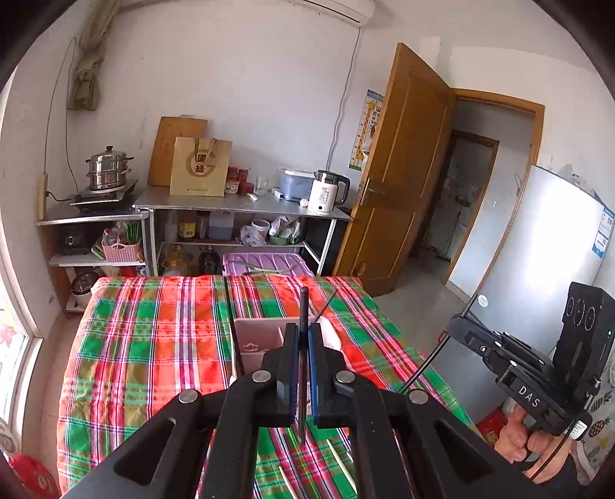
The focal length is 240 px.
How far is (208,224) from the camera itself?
4.569 feet

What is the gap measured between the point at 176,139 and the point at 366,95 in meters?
1.38

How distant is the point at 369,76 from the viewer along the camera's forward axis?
1299 mm

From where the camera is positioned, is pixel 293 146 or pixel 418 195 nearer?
pixel 293 146

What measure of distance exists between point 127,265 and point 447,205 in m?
4.03

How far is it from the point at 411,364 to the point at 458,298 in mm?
2641

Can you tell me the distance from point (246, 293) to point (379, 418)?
21.48 inches

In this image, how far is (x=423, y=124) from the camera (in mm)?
1259

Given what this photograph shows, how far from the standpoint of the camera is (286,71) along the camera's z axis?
3.724ft

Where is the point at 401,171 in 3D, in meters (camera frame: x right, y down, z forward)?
(0.649, -0.654, 1.389)

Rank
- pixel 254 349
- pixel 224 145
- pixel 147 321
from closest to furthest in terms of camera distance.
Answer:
pixel 254 349, pixel 147 321, pixel 224 145

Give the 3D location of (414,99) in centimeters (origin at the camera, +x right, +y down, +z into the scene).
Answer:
(71.2, -109.4, 111.0)

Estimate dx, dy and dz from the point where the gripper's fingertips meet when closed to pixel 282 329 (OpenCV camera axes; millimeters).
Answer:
(-33, 57, 216)

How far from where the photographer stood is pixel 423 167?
1481 mm

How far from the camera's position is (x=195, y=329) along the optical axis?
0.44 meters

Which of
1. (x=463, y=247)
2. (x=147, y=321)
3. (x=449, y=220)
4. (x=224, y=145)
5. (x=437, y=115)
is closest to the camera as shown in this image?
(x=147, y=321)

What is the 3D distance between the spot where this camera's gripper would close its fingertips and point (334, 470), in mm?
299

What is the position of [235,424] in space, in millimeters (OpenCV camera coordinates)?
(-20, 44, 55)

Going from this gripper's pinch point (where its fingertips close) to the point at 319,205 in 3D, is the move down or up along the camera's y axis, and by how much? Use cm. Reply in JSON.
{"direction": "up", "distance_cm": 38.4}

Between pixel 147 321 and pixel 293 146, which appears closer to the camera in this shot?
pixel 147 321

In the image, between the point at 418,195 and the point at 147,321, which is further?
the point at 418,195

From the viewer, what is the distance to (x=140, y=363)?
0.32 m

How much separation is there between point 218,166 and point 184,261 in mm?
671

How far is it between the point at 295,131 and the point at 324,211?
640 millimetres

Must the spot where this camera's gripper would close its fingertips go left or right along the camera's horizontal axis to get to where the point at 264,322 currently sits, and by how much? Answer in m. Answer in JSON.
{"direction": "left", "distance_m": 0.057}

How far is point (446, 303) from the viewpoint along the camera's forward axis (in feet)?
7.60

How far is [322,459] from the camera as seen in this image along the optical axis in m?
0.27
